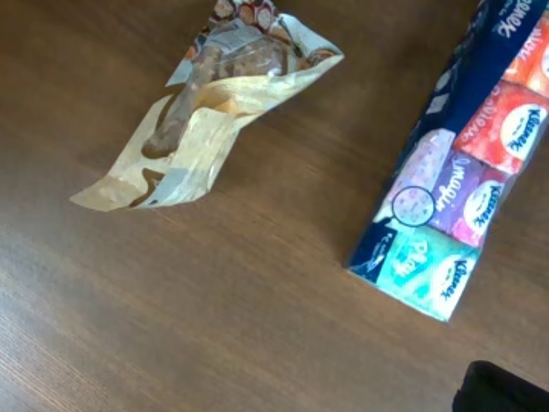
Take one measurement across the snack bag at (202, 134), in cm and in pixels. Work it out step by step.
True span: about 16.6 cm
Edge pixels: (152, 206), (287, 14)
Span in the image = sqrt((287 - 152)^2 + (206 - 14)^2) = 235 px
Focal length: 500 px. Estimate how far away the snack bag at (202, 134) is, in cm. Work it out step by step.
Depth = focal length * true span / span in the image = 500 * 16.6 / 235 = 35.3 cm
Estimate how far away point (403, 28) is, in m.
0.390
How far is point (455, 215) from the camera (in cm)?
32.3
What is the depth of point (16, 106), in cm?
42.8
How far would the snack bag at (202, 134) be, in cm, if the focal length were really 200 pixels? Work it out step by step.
Depth = focal length * true span / span in the image = 200 * 16.6 / 235 = 14.1 cm
